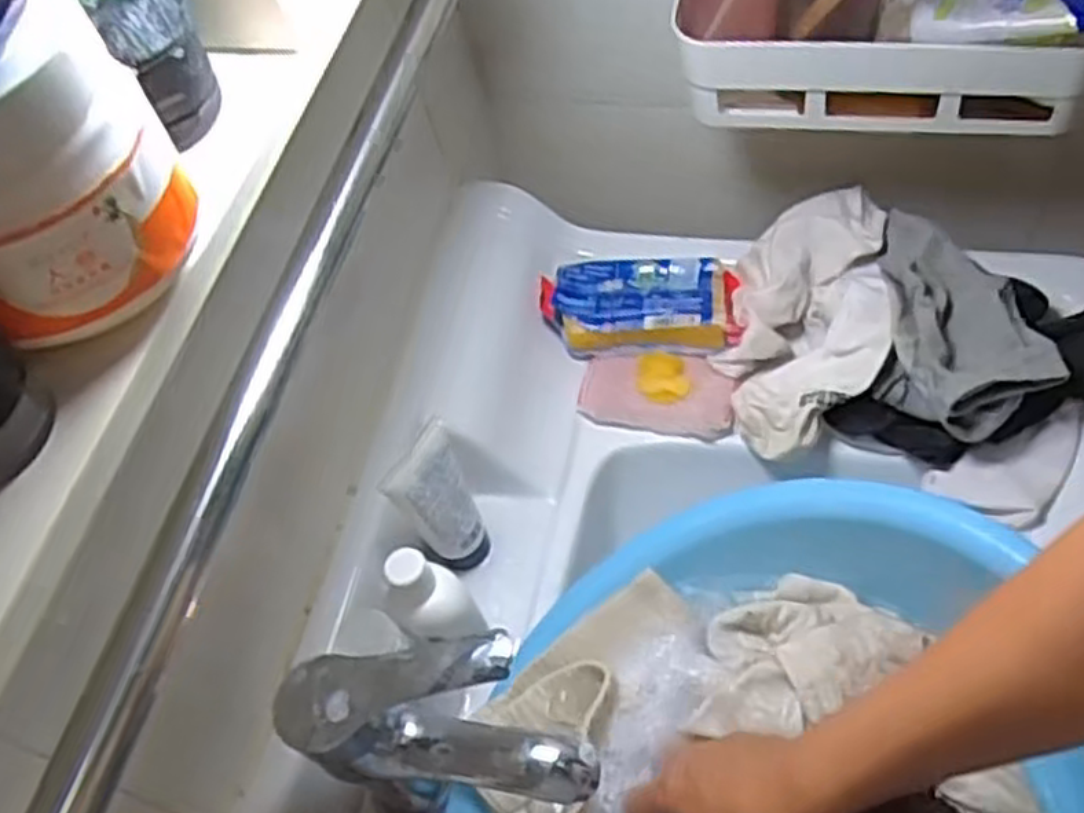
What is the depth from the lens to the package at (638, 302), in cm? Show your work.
Opposite edges: (539, 310), (734, 300)
Actual span across the line of sight ≈ 14.2 cm
Span in the image = sqrt((734 - 539)^2 + (310 - 300)^2) = 195 px
Focal length ≈ 980 px
Distance = focal length * actual span / span in the image = 980 * 14.2 / 195 = 71.4 cm
